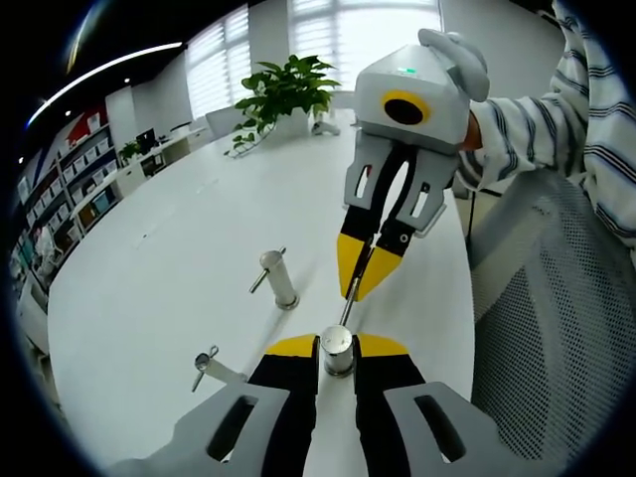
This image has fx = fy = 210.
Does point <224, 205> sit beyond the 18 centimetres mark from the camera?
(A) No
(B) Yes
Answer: B
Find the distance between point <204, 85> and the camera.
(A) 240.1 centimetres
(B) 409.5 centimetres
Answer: A
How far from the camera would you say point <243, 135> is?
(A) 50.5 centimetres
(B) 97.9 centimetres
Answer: B
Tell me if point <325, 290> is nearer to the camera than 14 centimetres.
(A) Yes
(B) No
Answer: B
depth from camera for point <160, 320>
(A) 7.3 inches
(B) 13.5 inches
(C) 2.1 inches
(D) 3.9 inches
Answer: A
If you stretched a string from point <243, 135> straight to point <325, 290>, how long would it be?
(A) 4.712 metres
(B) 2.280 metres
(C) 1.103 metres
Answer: C
